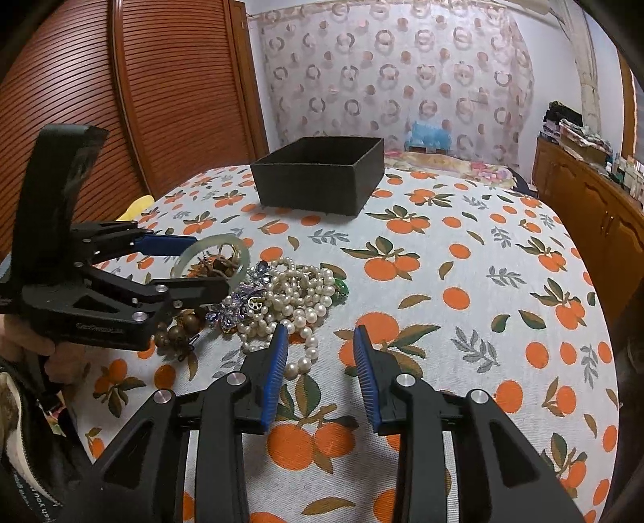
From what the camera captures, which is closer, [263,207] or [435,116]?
[263,207]

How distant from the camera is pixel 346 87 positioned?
1649 mm

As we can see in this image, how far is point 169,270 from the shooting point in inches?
9.04

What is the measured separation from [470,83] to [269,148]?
1.996m

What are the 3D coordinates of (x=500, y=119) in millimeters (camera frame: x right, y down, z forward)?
(1413, -1194, 1277)

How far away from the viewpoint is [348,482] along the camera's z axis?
86 millimetres

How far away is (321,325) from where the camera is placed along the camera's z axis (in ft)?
0.525

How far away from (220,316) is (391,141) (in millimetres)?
2152

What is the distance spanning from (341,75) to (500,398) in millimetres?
2263

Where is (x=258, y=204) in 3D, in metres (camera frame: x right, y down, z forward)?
(-0.081, -0.087, 0.308)

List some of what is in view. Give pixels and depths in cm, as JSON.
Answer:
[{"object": "pearls", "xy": [298, 290], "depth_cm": 17.1}, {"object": "purple brooch", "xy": [234, 310], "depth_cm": 16.2}]

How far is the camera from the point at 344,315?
0.164 metres

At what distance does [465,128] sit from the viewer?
1.498 m

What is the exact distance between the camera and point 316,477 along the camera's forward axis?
9.0 centimetres

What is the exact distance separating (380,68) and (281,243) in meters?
2.063

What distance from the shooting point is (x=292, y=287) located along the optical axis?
17.0 cm

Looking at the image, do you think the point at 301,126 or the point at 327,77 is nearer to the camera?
the point at 327,77

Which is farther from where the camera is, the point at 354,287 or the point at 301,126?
the point at 301,126
